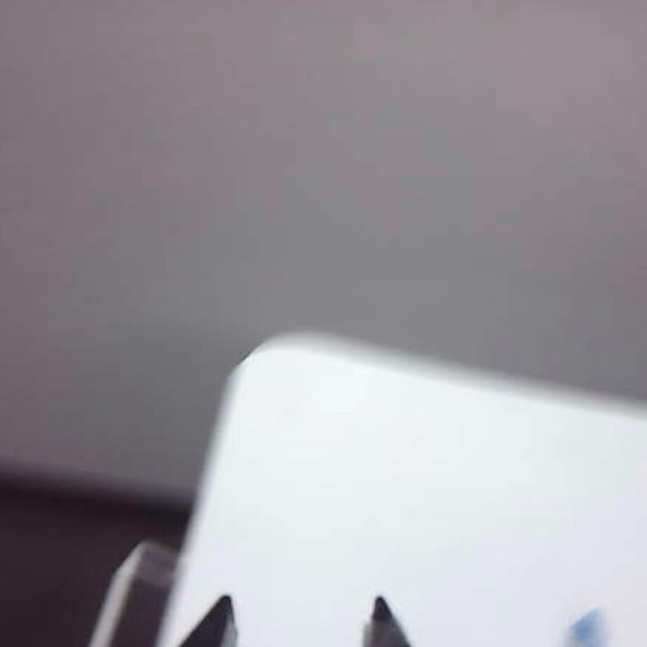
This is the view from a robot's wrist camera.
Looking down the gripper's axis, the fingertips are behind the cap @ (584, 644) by 151 millimeters.
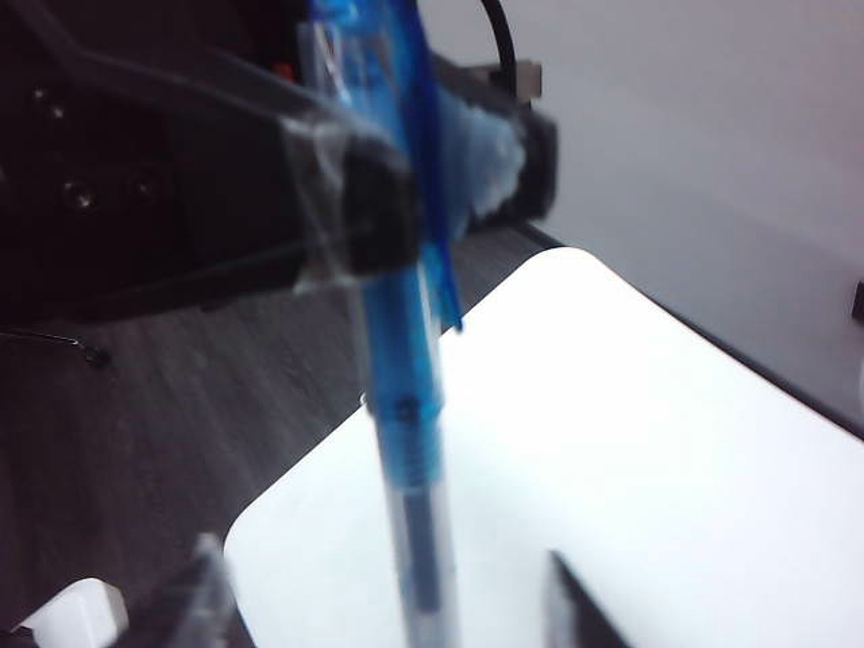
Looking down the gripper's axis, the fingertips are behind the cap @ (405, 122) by 20 millimeters.
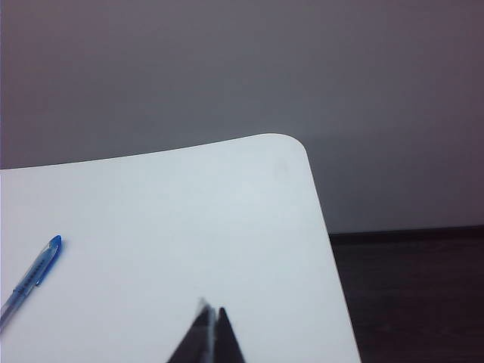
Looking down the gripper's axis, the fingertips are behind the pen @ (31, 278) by 163 millimeters.
